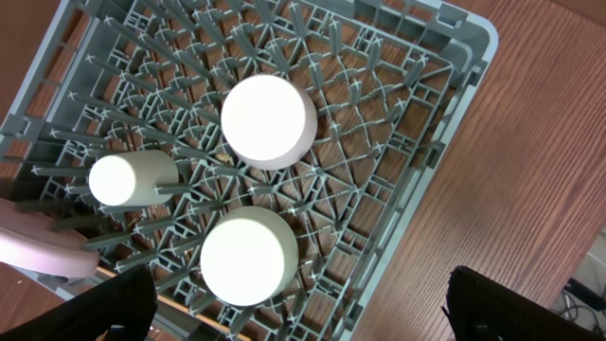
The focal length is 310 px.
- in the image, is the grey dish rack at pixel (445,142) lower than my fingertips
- no
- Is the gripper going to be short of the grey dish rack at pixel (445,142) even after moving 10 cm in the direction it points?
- yes
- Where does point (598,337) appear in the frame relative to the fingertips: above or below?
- below
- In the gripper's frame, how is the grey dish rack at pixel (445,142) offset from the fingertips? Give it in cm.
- right: 14.9 cm, down: 3.5 cm and forward: 22.9 cm
